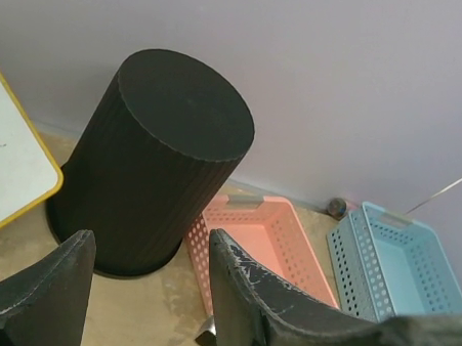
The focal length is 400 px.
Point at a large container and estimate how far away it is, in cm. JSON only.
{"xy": [169, 131], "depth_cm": 43.2}
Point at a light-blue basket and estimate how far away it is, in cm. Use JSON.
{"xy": [376, 283], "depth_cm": 70.9}
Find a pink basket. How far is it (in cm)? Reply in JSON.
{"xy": [264, 224], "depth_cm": 79.3}
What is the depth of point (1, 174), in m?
0.501
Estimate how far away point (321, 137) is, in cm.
77.4
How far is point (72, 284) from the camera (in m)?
0.110
